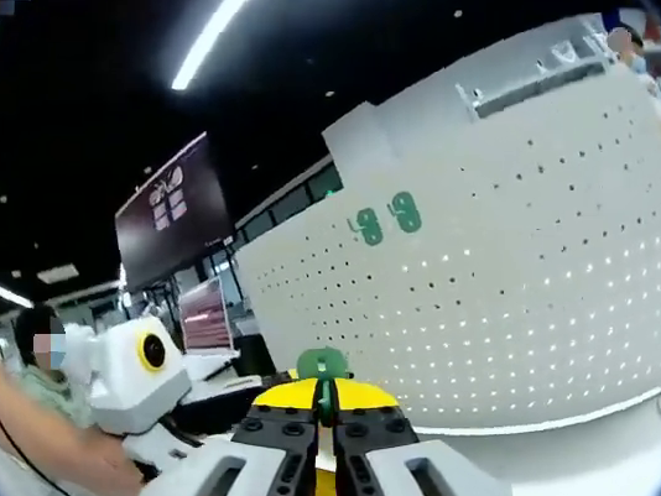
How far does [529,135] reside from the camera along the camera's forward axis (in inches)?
6.99

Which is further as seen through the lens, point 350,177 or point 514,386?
point 350,177

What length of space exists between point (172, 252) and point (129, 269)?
301 mm

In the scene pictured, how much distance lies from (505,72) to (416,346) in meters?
2.919

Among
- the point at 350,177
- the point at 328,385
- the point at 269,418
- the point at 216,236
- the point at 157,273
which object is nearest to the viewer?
the point at 269,418

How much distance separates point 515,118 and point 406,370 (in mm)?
325

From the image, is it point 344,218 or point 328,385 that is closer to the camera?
point 328,385

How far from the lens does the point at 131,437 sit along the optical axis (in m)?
0.087

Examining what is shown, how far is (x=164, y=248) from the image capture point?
71.9 cm

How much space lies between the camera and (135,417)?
8.9 centimetres

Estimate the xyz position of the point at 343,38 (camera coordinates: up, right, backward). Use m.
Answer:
(1.853, 0.135, -1.765)

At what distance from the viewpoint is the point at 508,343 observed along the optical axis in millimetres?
224

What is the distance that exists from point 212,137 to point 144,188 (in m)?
0.342

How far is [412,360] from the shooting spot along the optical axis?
0.997 feet

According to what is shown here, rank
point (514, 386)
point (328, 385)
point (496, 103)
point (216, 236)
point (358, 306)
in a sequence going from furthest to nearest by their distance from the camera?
point (496, 103), point (216, 236), point (358, 306), point (514, 386), point (328, 385)

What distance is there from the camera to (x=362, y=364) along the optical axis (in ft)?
1.173

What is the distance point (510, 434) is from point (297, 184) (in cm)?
418.5

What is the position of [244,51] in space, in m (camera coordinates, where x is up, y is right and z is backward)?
(1.622, -0.679, -1.606)

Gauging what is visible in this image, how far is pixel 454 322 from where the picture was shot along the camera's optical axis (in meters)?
0.263

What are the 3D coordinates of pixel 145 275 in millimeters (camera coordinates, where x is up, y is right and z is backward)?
(-91, -657, -759)

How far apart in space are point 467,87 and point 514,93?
707mm

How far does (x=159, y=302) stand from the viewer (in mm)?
3961

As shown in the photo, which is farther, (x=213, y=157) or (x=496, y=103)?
(x=496, y=103)
